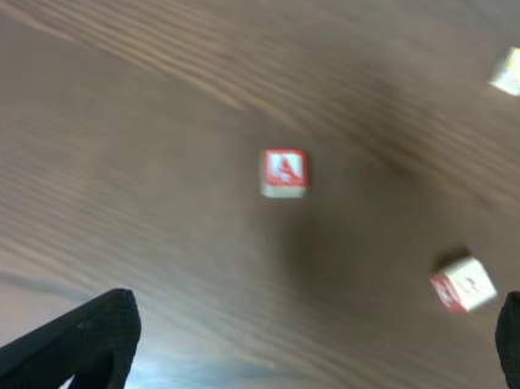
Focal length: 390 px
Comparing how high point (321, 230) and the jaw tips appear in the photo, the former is higher.
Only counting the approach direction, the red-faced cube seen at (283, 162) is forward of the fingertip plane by 20.4 cm.
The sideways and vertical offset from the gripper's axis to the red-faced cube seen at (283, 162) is 2.4 cm left and 5.3 cm down.
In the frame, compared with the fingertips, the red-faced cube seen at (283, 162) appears higher.
